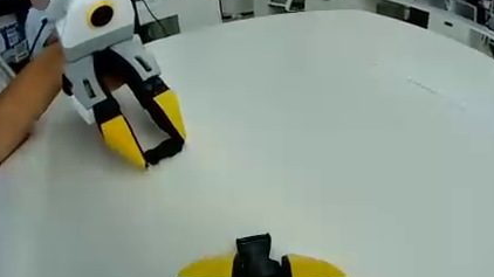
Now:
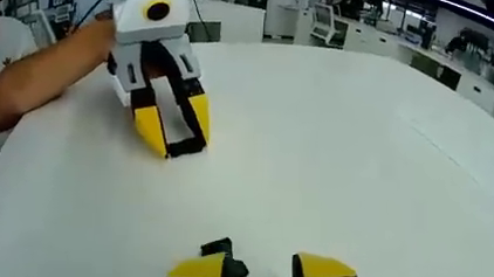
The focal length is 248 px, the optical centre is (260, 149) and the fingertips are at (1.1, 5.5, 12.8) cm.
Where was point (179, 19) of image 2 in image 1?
[125, 19]
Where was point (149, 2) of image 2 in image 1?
[90, 9]
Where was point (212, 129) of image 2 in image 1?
[186, 124]
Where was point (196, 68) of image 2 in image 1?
[154, 66]
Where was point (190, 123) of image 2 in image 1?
[161, 124]
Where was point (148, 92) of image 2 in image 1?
[110, 104]
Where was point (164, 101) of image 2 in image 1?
[130, 108]
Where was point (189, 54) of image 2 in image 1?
[143, 53]
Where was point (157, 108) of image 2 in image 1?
[124, 117]
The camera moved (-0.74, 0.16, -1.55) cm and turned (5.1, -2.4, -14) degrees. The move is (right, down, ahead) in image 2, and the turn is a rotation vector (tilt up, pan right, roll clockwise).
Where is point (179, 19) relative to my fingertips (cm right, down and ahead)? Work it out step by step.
Match in image 1: (125, 19)
Lens distortion: too large to triangulate
Estimated depth: about 21.1 cm
Right of the camera: about -8.0 cm
Down from the camera: about -12.9 cm
Offset = (right, down, depth) - fingertips = (-8.0, -12.9, 21.1) - (1.1, 5.5, 12.8) = (-9.1, -18.4, 8.3) cm
If I closed now, would that point be between the fingertips? no
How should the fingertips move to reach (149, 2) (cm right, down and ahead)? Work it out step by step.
Match in image 1: (90, 9)
Lens distortion: too large to triangulate
Estimated depth: about 18.3 cm
Right of the camera: about -10.3 cm
Down from the camera: about -13.7 cm
Offset = (right, down, depth) - fingertips = (-10.3, -13.7, 18.3) - (1.1, 5.5, 12.8) = (-11.4, -19.2, 5.5) cm
If I closed now, would that point be between the fingertips? no
